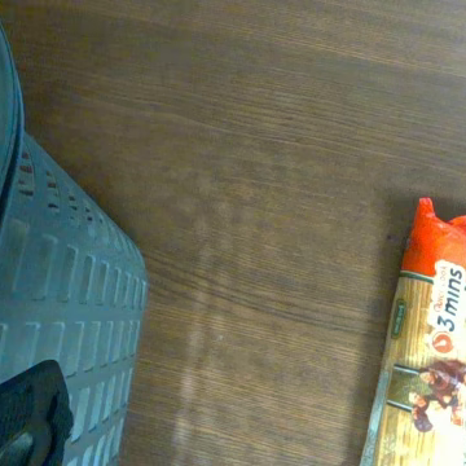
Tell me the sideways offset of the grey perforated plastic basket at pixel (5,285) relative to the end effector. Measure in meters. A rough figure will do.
left by 0.10
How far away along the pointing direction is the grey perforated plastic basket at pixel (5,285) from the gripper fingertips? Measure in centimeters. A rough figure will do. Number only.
5
